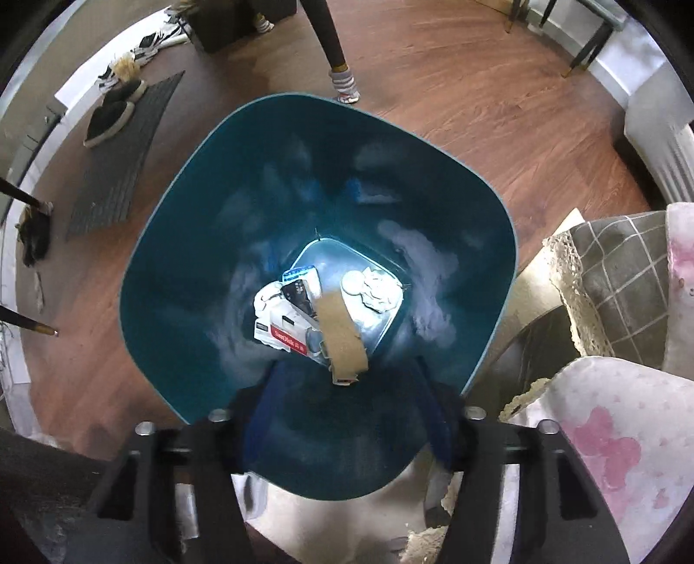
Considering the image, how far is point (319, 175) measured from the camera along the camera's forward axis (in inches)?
10.08

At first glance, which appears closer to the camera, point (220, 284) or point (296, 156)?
point (296, 156)

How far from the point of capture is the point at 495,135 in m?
0.445

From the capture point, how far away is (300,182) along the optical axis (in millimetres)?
272

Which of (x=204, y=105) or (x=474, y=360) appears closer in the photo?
(x=474, y=360)

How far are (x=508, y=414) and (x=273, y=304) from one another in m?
0.304

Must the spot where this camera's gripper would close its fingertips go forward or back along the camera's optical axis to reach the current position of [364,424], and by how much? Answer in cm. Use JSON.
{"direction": "forward", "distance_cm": 7.9}

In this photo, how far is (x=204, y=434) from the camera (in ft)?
0.212

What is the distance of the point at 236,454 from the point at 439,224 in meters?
0.216

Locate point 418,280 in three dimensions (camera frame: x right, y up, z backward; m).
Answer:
(0.099, 0.017, -0.359)

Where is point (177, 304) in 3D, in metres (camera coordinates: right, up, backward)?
(-0.150, -0.010, -0.202)

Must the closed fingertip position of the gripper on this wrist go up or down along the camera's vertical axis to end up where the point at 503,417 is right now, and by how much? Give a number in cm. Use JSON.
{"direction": "down", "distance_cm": 3.8}

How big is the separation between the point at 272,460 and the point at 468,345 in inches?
5.66

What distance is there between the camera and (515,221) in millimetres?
423

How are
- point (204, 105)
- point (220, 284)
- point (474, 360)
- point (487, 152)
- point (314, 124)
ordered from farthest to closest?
point (204, 105), point (487, 152), point (220, 284), point (314, 124), point (474, 360)

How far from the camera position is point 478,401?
27.0 centimetres

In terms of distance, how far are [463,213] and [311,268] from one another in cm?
26.8

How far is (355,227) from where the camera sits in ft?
1.196

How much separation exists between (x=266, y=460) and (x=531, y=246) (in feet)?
1.731

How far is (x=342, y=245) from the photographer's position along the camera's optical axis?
0.418 m

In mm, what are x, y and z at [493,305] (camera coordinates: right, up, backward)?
(88, -8, -142)

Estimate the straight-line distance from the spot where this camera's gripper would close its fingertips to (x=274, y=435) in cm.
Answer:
9.8

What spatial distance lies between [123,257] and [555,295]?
0.925m

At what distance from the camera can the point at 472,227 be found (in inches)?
6.79

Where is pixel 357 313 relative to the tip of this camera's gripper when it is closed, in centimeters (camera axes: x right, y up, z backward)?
(1.5, 0.5, -27.6)

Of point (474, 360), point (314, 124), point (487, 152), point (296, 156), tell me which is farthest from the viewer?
point (487, 152)

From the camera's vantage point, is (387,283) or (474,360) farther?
(387,283)
